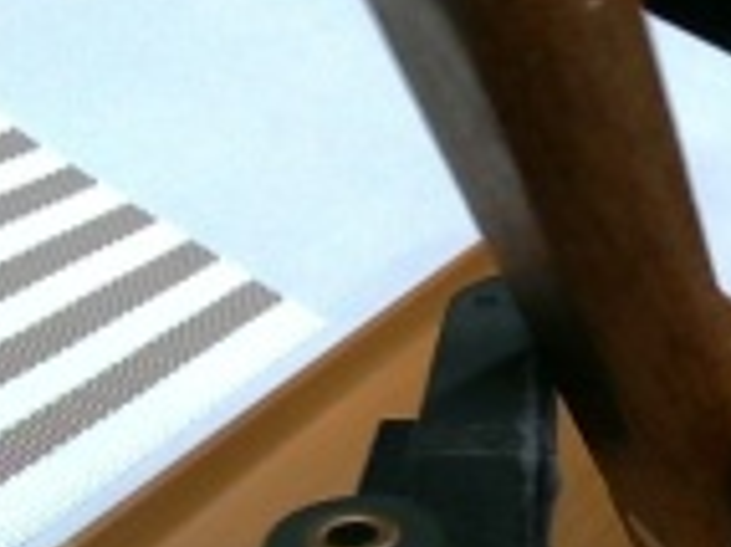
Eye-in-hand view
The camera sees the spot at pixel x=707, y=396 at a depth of 9.4 cm.
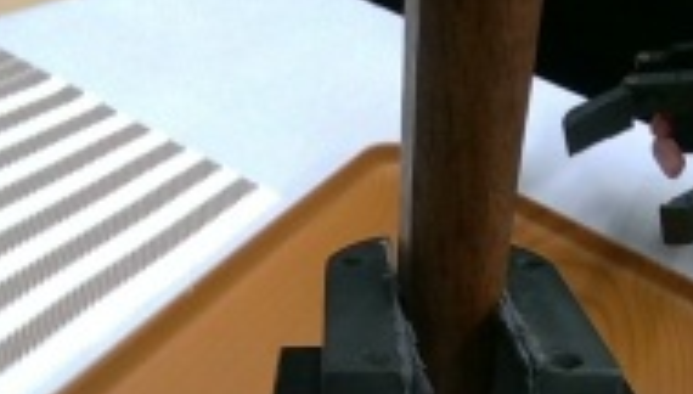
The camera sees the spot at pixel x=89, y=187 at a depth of 37.3 cm.
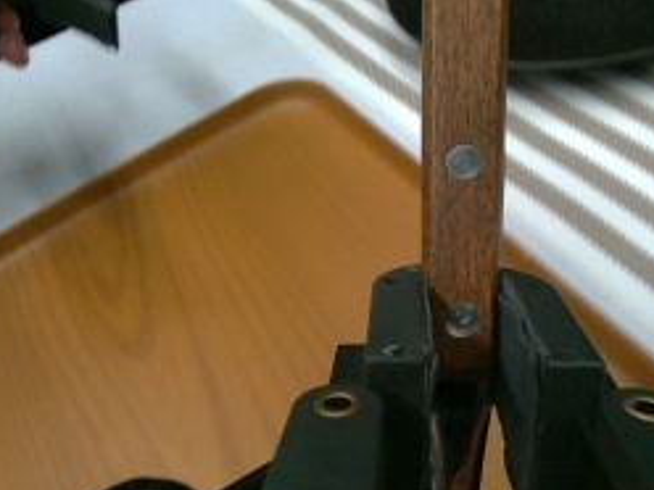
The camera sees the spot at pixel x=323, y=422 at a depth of 6.4 cm.
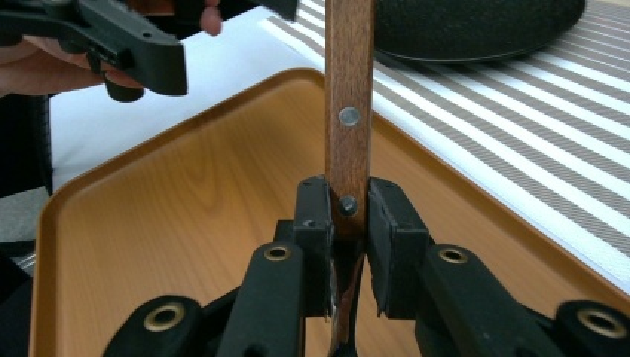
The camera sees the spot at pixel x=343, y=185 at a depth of 8.6 cm.
